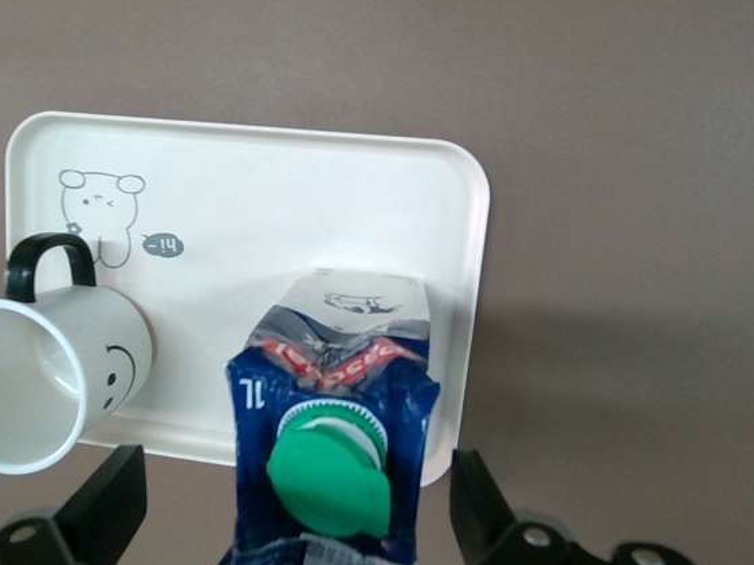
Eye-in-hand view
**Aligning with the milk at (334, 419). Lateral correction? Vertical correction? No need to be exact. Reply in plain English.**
1 centimetre to the right and 2 centimetres up in the tool frame.

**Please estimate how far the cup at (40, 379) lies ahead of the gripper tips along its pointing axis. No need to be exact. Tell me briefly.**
18 centimetres forward.

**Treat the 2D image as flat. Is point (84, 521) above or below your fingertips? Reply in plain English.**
In the 2D image, point (84, 521) is below the fingertips.

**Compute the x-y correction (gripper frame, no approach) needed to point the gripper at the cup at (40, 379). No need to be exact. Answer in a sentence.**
The alignment correction needed for the cup at (40, 379) in gripper coordinates is 19 centimetres to the left and 3 centimetres down.

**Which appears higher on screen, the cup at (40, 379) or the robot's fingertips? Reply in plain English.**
In the 2D image, the cup at (40, 379) appears higher than the robot's fingertips.

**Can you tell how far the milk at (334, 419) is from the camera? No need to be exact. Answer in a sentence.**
It's about 14 centimetres away.

